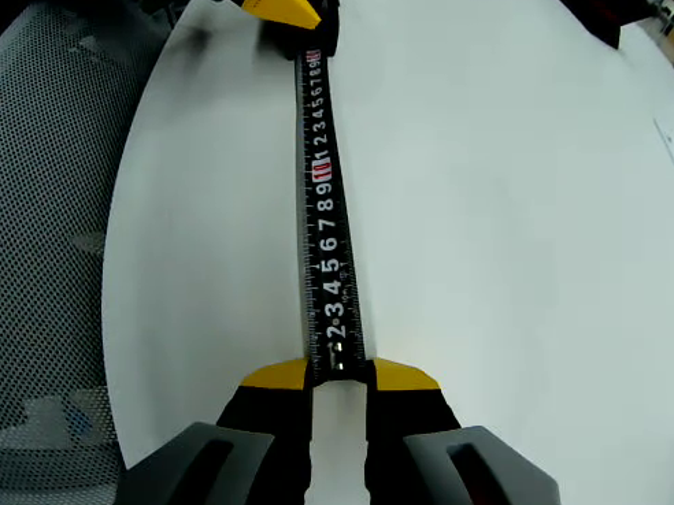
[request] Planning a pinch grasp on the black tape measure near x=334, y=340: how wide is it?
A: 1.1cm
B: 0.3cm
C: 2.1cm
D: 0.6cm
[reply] C: 2.1cm
